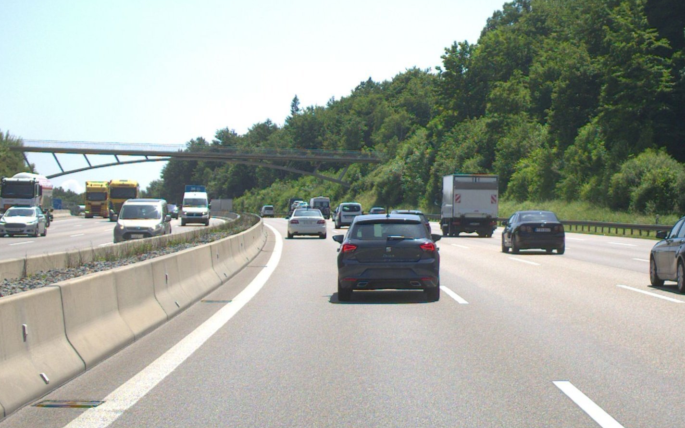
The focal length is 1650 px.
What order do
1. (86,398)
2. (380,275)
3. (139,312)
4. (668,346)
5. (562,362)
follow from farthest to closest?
(380,275)
(139,312)
(668,346)
(562,362)
(86,398)

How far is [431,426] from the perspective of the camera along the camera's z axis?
11.7 meters

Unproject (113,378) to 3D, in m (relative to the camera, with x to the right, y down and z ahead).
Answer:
(-2.06, 1.48, 14.89)

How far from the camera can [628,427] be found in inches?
456

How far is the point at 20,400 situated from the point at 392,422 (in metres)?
2.77

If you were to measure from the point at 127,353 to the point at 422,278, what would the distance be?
8.59 meters

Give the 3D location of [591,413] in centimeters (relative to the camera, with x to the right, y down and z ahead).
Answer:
(188, 150, 1239)

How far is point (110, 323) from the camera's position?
17.4 meters

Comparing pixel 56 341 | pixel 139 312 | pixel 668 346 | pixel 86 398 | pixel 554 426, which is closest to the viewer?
pixel 554 426

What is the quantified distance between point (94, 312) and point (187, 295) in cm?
787

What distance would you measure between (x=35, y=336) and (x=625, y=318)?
37.6ft

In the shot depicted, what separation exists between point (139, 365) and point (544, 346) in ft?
15.7

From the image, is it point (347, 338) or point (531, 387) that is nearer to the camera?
point (531, 387)

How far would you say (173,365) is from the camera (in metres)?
16.2

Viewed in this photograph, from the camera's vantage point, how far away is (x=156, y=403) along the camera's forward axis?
13.1 m

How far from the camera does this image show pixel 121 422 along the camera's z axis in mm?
11838

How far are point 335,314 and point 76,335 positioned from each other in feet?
29.4

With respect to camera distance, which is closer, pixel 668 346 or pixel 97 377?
pixel 97 377

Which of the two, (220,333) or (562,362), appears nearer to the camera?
(562,362)

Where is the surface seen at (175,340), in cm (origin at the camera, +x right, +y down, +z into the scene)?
(-193, 145, 1903)

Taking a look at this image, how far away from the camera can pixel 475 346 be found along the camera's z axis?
18.4m

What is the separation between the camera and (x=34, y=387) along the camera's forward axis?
42.2 ft

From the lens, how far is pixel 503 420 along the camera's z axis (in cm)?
1200
